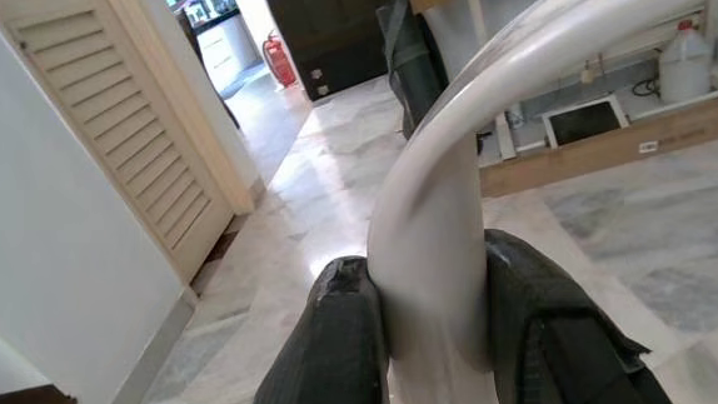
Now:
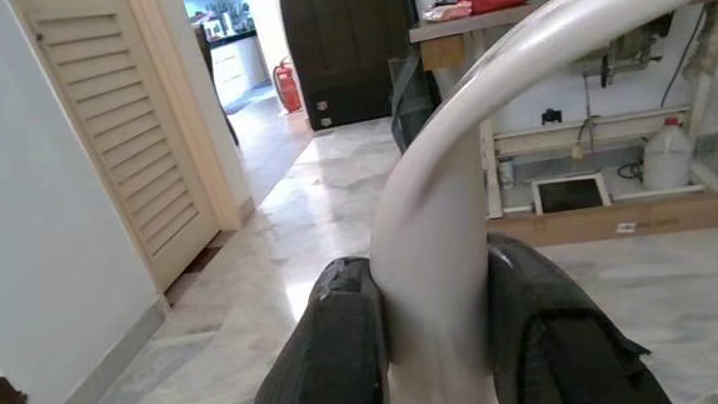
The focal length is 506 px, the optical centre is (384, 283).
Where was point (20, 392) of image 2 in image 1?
[69, 396]
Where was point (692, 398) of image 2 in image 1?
out of view
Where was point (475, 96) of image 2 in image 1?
on the gripper
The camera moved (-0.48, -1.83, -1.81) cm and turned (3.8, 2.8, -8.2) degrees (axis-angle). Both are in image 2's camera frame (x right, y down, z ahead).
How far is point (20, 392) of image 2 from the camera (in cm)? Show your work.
In image 1: (69, 396)
Lens distortion: small
With the camera's turn undone = (69, 396) rotated by (-3.8, -2.8, 8.2) degrees = (12, 386)
Disparity in x = 12 − 20 = -8 px, too small to triangulate
Depth ≈ 110.6 cm
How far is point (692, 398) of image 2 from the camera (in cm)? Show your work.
In image 1: out of view, so can't triangulate
Depth ≈ 96.1 cm
